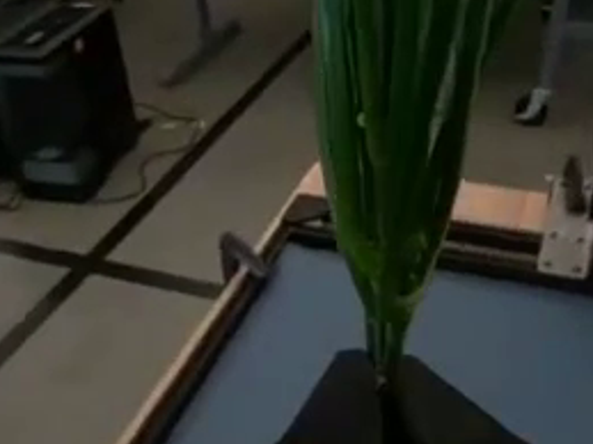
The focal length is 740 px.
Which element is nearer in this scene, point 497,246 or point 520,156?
point 497,246

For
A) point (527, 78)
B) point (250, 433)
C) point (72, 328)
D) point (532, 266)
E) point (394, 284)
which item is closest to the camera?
point (394, 284)

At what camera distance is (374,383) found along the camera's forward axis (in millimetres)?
93

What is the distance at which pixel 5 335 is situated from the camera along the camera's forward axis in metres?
2.085

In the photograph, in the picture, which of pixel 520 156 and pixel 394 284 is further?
pixel 520 156

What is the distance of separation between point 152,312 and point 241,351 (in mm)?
1435

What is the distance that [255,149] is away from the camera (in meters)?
2.861

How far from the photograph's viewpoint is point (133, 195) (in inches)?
104.63

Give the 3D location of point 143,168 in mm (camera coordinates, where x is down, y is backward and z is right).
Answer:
(-196, -2807, -570)

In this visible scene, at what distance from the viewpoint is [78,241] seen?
2450mm

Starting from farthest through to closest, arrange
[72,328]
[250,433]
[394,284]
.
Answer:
[72,328]
[250,433]
[394,284]

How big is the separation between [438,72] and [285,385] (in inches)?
24.67

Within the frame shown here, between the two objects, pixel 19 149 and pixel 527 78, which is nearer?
pixel 19 149

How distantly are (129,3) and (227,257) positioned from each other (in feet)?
12.375

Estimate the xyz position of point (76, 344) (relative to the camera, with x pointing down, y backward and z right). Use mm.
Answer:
(338, -2035, -600)

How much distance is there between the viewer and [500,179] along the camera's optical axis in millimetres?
2555

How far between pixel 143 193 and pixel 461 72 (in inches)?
103.71

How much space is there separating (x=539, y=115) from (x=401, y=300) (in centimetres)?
291.8

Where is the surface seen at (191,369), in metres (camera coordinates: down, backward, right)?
(0.143, -0.711, -0.101)

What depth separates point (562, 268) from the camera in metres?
0.778

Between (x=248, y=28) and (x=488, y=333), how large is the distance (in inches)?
133.96

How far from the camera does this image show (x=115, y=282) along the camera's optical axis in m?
2.247

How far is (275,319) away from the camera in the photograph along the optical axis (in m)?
0.773
